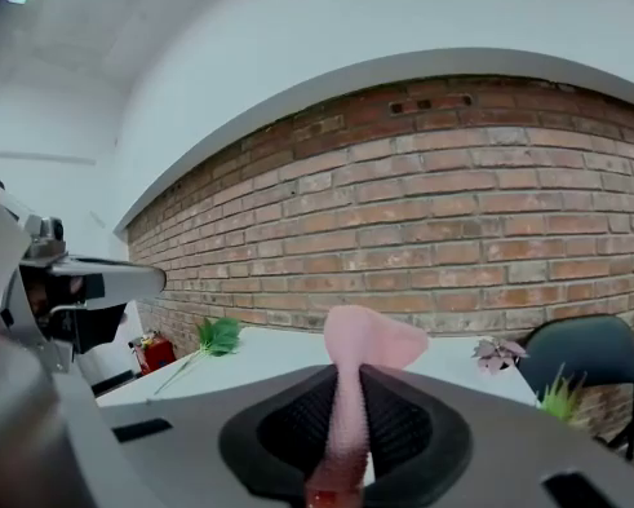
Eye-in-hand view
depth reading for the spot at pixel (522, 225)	311 mm
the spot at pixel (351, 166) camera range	508 mm
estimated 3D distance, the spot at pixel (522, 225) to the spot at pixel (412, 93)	453 mm
